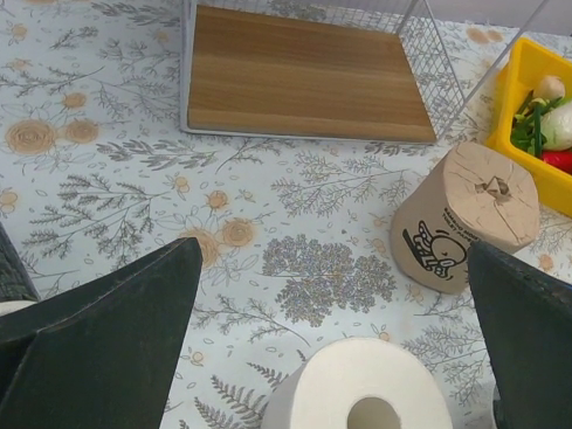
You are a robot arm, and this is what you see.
To land on the white roll at (x=363, y=408), should the tan-wrapped roll at (x=477, y=194) move up or down on screen?
A) up
B) down
Answer: B) down
Toward the white roll at (x=363, y=408): must the tan-wrapped roll at (x=477, y=194) shift left or right in the frame?
A) right
B) left
Answer: B) left
